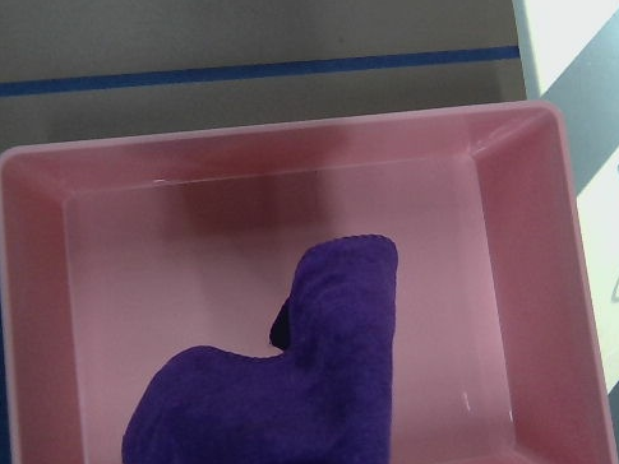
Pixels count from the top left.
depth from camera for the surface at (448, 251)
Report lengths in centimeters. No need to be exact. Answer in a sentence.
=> From the viewpoint of this photo, the surface at (448, 251) is 44 cm away.
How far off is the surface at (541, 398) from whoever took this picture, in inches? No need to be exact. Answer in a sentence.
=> The surface at (541, 398) has a depth from the camera of 16 in.
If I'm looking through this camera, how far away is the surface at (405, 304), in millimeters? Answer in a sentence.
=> The distance between the lens and the surface at (405, 304) is 435 mm.
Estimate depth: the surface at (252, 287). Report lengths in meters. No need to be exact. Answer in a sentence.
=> The range from the camera to the surface at (252, 287) is 0.42 m.
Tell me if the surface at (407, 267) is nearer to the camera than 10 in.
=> No.
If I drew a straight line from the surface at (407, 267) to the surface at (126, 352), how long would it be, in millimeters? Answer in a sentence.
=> The direct distance between the surface at (407, 267) and the surface at (126, 352) works out to 208 mm.
